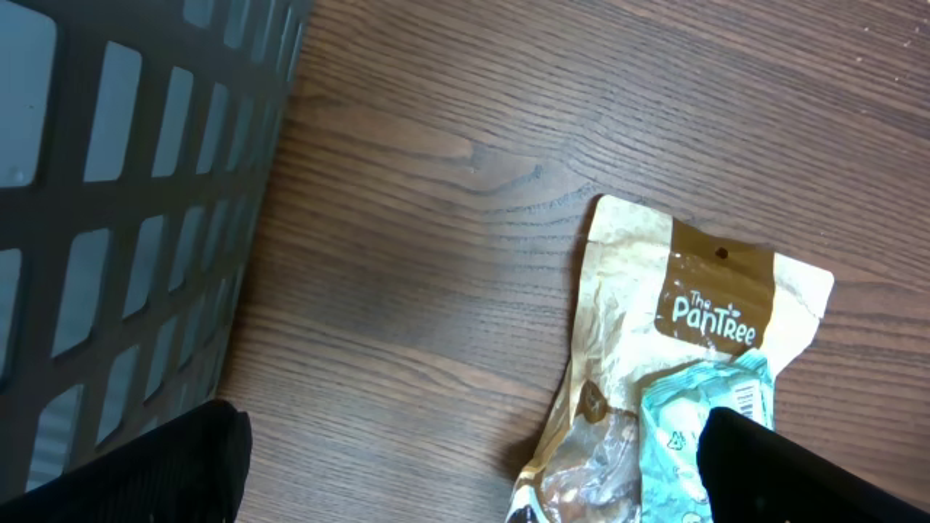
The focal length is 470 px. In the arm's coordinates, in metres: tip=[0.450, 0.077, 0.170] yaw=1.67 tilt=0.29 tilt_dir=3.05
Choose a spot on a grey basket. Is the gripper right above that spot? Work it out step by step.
Grey basket: at (147, 82)
Where the gripper would land: (448, 270)
Gap right in the image ≈ -0.071 m
Gap up in the image ≈ 0.071 m
Image right, in the arm's axes = (cos(yaw), sin(yaw)) = (cos(1.67), sin(1.67)) = (-0.099, 0.995)
Image up, in the arm's axes = (-sin(yaw), cos(yaw)) = (-0.995, -0.099)
Move = gap right · image right + gap up · image up = -0.071 · (-0.099, 0.995) + 0.071 · (-0.995, -0.099) = (-0.064, -0.078) m
New position = tip + move = (0.450, 0.077) + (-0.064, -0.078) = (0.386, -0.001) m
Length of the move = √((-0.064)² + (-0.078)²) = 0.101 m
Lined up (within 0.02 m)? 0.101 ≥ 0.02, so no
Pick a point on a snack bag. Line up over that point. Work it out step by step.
Snack bag: at (692, 297)
Where the gripper would land: (448, 270)
Gap right in the image ≈ 0.129 m
Gap up in the image ≈ -0.010 m
Image right, in the arm's axes = (cos(yaw), sin(yaw)) = (cos(1.67), sin(1.67)) = (-0.099, 0.995)
Image up, in the arm's axes = (-sin(yaw), cos(yaw)) = (-0.995, -0.099)
Move = gap right · image right + gap up · image up = 0.129 · (-0.099, 0.995) + (-0.010) · (-0.995, -0.099) = (-0.003, 0.129) m
New position = tip + move = (0.450, 0.077) + (-0.003, 0.129) = (0.447, 0.206) m
Length of the move = √((-0.003)² + 0.129²) = 0.129 m
Already lined up (within 0.02 m)? 0.129 ≥ 0.02, so no
